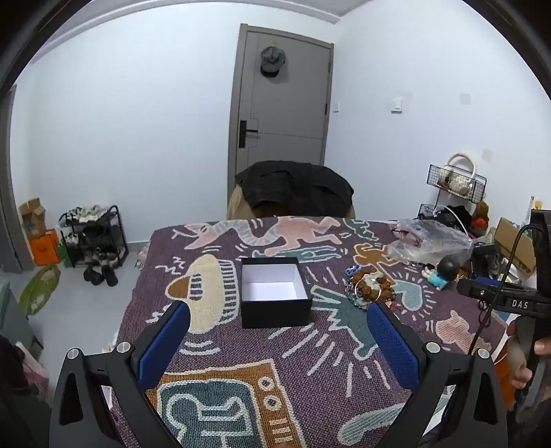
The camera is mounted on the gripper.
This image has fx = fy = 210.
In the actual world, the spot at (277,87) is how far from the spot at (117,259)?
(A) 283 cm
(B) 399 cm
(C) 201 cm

(C) 201 cm

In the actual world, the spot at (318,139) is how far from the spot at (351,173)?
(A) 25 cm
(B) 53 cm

(B) 53 cm

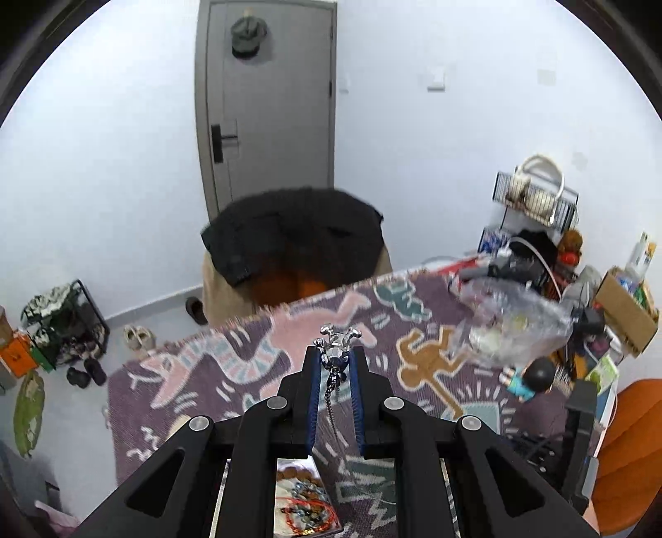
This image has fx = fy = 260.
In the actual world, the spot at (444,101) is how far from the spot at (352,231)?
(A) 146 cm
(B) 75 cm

(B) 75 cm

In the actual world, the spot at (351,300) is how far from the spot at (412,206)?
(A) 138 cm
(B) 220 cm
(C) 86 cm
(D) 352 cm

(C) 86 cm

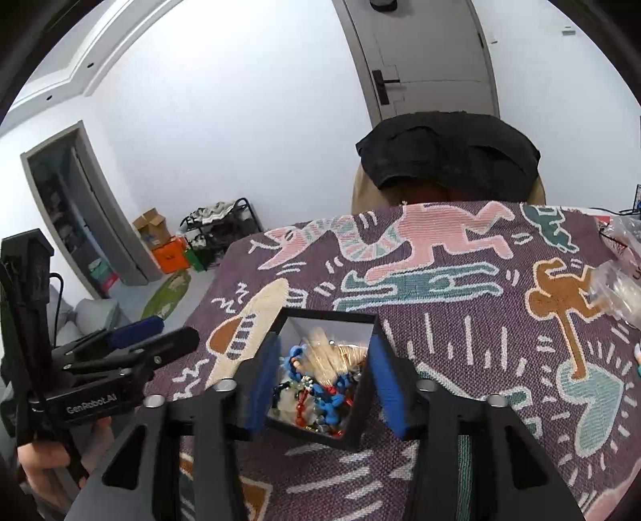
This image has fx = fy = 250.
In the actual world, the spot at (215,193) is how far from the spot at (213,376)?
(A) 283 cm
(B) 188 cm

(B) 188 cm

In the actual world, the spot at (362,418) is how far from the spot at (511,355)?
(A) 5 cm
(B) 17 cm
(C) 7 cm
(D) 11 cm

(B) 17 cm

